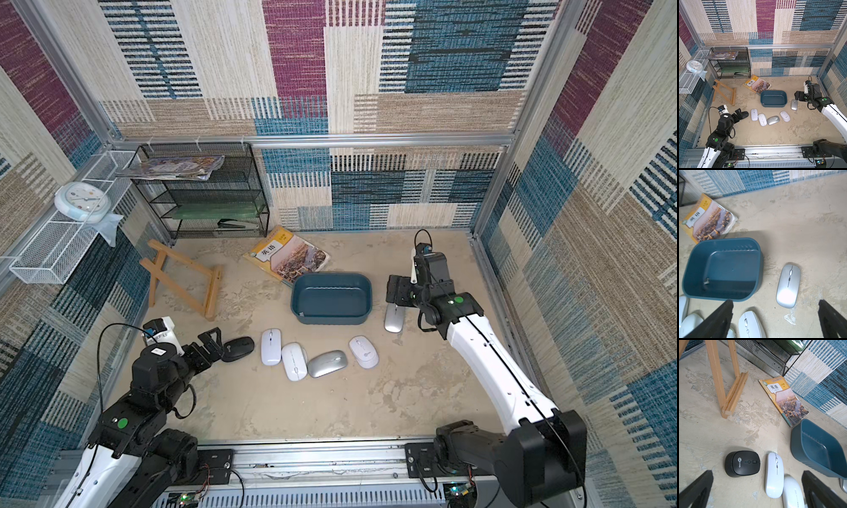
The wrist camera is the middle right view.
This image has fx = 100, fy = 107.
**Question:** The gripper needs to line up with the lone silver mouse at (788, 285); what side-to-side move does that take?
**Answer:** 1.3 in to the right

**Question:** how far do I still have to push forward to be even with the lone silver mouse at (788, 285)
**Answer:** 5.5 in

